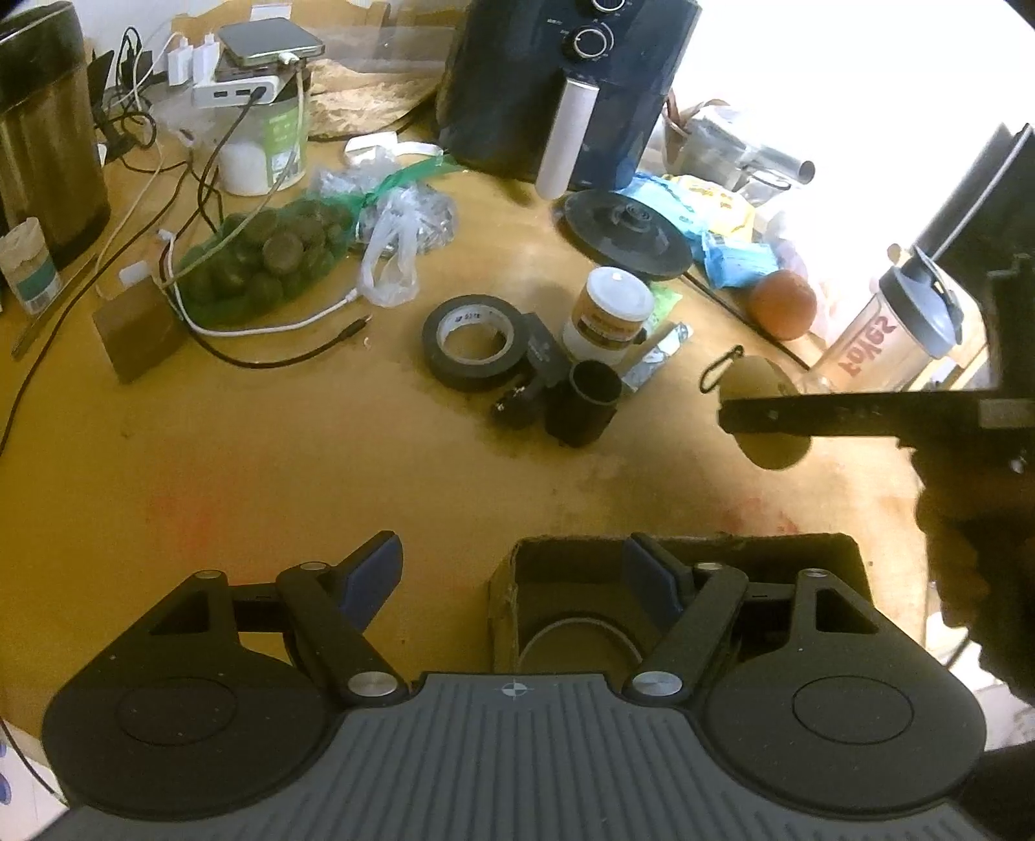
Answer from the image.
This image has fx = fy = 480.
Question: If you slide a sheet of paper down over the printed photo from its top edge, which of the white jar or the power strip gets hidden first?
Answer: The power strip

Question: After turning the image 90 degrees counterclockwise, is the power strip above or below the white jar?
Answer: Below

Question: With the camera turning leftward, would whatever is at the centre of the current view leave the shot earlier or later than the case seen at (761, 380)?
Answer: Later

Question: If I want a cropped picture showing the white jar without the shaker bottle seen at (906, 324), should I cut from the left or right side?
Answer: Right

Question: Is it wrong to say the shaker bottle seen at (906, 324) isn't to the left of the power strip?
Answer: No

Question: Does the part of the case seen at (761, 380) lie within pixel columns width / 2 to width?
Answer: Yes

